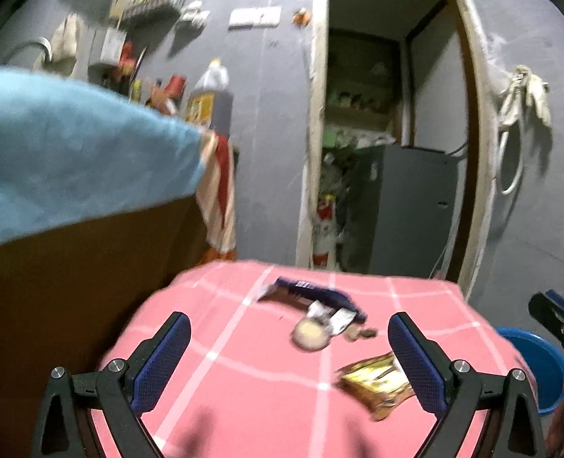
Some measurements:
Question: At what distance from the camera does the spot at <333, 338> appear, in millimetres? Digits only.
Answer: 245

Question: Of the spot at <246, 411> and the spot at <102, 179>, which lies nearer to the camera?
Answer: spot at <246, 411>

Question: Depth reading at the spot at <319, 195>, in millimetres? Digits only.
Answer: 1742

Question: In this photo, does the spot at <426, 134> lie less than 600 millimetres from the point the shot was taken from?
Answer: no

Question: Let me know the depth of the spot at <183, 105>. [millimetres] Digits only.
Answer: 671

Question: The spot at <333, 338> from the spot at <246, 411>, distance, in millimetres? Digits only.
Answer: 136

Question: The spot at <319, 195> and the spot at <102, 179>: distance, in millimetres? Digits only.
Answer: 1648

